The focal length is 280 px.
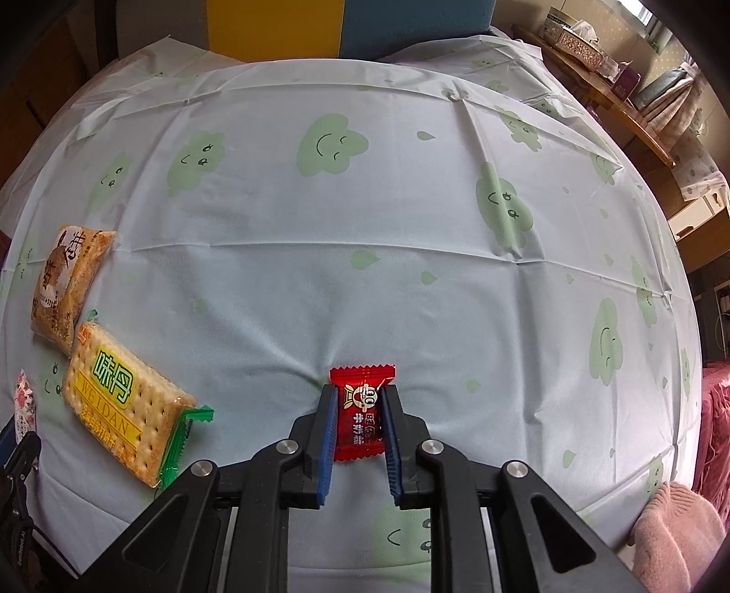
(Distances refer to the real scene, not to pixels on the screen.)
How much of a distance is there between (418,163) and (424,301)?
0.098m

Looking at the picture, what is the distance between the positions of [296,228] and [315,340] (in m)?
0.061

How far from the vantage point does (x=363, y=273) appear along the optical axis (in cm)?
13.9

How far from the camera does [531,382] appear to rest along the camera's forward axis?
0.129m

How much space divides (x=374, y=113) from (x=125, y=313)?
0.719 ft

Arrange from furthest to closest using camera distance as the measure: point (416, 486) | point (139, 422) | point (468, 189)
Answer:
point (468, 189), point (139, 422), point (416, 486)

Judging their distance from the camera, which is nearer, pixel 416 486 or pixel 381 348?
pixel 416 486

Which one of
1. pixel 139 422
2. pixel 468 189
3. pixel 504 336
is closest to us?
pixel 139 422

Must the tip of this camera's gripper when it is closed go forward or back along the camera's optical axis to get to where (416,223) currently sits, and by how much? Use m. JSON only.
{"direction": "forward", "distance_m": 0.020}

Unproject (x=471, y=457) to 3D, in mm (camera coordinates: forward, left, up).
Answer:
(117, -55, -68)

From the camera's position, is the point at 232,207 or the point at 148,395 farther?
the point at 232,207

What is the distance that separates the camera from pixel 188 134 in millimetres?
157

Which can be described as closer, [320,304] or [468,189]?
[320,304]

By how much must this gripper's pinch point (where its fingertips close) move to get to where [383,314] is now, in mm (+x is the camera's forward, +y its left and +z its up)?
(4, -11, 39)

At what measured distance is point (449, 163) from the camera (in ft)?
0.539

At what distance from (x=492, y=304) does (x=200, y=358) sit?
0.153m

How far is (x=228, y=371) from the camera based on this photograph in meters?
0.120

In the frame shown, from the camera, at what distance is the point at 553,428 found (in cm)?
12.3

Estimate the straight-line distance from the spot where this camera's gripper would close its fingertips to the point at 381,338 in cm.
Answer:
2.9

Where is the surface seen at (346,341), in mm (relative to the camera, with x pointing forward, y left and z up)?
(129, 5, -10)

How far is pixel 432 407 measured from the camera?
123 millimetres

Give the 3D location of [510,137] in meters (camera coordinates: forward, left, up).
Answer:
(0.182, -0.134, 0.160)

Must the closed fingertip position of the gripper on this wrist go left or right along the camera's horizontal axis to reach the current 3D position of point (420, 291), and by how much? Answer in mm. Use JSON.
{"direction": "right", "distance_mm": 30}

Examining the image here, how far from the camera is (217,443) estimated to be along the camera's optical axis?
4.32 inches

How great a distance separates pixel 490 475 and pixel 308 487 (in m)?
0.051

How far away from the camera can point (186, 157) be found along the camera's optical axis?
152mm

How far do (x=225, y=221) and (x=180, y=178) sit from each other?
0.205 feet
